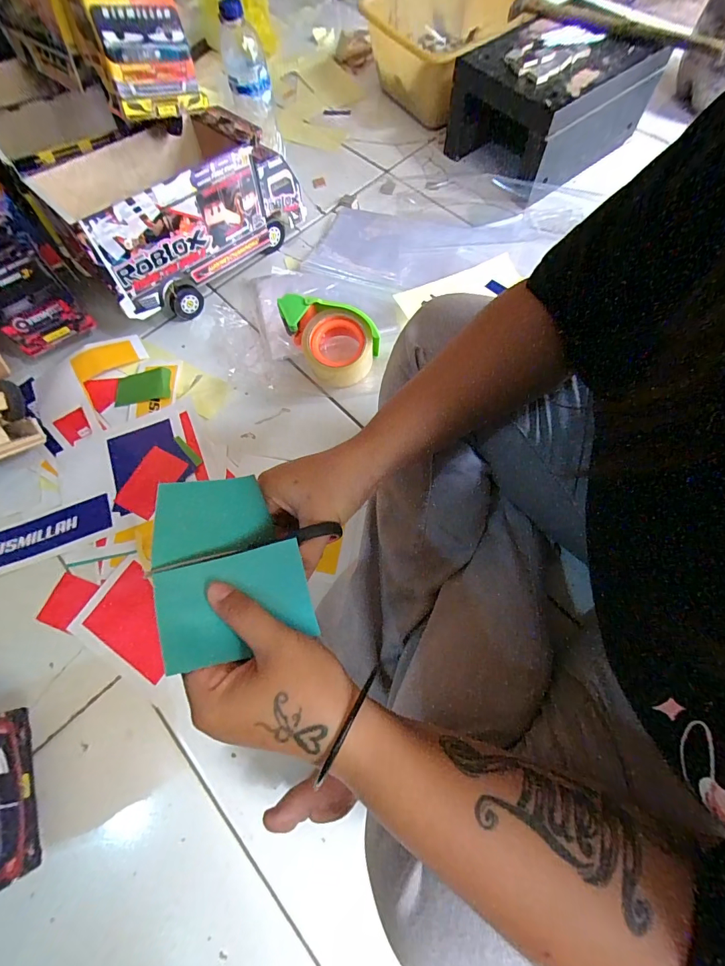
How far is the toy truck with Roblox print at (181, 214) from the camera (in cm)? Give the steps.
Edge pixels: (79, 254), (248, 125)
Actual span ≈ 31.2 cm
Span in pixels = √((248 - 79)² + (254 - 125)²) = 213 px
Focal length ≈ 390 px
Depth = focal length · actual span / span in pixels = 390 · 31.2 / 213 = 57.1 cm
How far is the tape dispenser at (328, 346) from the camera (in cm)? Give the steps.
Edge pixels: (287, 332), (379, 333)
Actual span ≈ 13.1 cm
Span in pixels = √((379 - 287)² + (333 - 332)²) = 92 px
Depth = focal length · actual span / span in pixels = 390 · 13.1 / 92 = 55.5 cm
